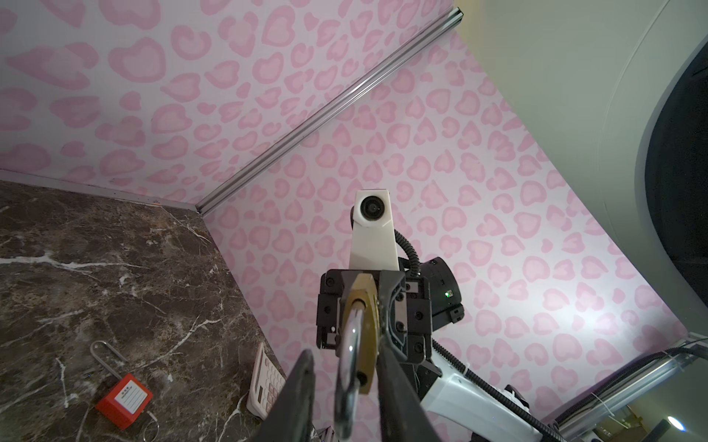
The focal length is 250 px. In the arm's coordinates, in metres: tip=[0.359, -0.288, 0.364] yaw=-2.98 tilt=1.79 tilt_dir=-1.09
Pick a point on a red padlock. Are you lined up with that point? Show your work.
Red padlock: at (124, 400)
Spot straight below the gripper: below the picture
Error right in the picture: about -0.012 m
Error up in the picture: about 0.210 m
Picture right, in the arm's axes = (cos(yaw), sin(yaw)) = (cos(-2.98), sin(-2.98)) = (-0.987, -0.161)
Picture up, in the arm's axes = (-sin(yaw), cos(yaw)) = (0.161, -0.987)
Move = error right * picture right + error up * picture up = -0.012 * (-0.987, -0.161) + 0.210 * (0.161, -0.987) = (0.046, -0.205) m
New position = tip + move = (0.359, -0.288) + (0.046, -0.205) = (0.405, -0.493) m
Distance to move = sqrt(0.046^2 + (-0.205)^2) = 0.210 m
Lined up (within 0.02 m)? 0.210 >= 0.02, so no
